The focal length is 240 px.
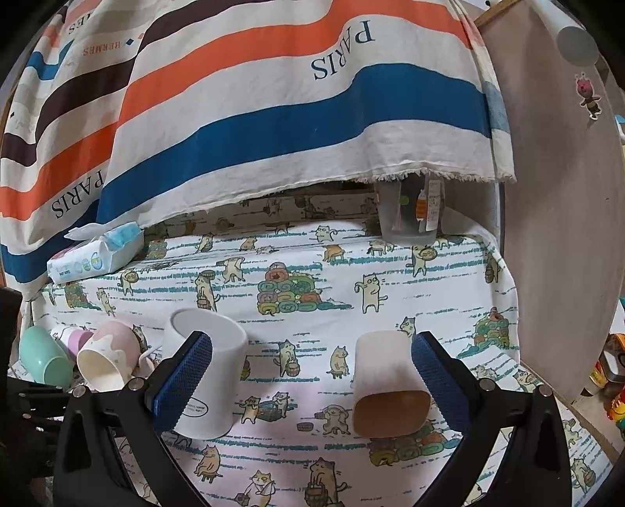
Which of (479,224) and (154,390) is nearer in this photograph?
(154,390)

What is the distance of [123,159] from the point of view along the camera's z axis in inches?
10.35

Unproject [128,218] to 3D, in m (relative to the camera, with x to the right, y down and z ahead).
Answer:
(-0.321, -0.078, 0.325)

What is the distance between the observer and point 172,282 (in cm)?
26.5

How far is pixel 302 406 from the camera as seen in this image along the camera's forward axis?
0.748ft

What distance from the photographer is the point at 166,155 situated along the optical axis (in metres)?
0.281

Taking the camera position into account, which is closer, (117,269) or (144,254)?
(117,269)

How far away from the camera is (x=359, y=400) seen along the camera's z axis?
0.546 ft

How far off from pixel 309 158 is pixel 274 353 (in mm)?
253

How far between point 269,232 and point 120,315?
27.7 centimetres

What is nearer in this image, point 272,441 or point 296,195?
point 272,441

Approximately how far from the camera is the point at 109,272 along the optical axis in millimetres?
262

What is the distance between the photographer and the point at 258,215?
40.7 centimetres

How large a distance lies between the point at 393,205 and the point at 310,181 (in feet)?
0.355

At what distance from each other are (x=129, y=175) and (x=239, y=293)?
0.272 m

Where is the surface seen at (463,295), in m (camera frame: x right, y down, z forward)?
(0.210, 0.045, 0.282)

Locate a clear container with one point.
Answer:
[410,210]

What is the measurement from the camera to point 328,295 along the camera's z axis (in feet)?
0.910
